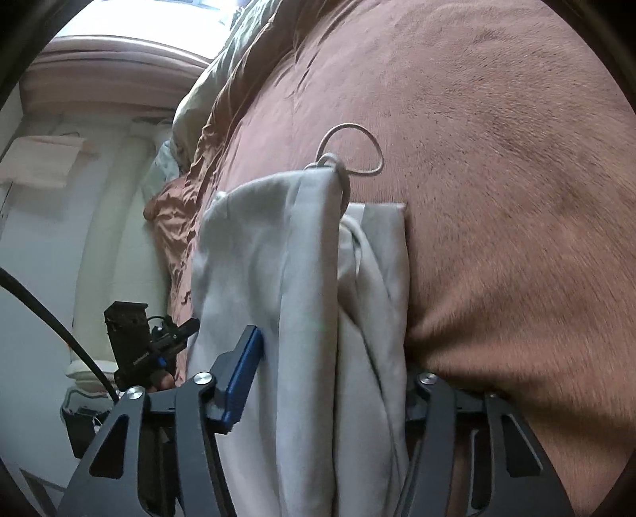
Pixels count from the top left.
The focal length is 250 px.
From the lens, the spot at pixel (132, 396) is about 6.4 centimetres away.
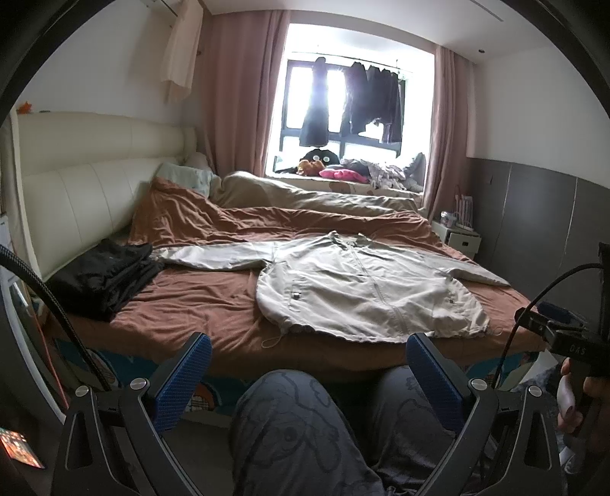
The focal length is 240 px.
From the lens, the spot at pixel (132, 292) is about 48.2 centimetres away.
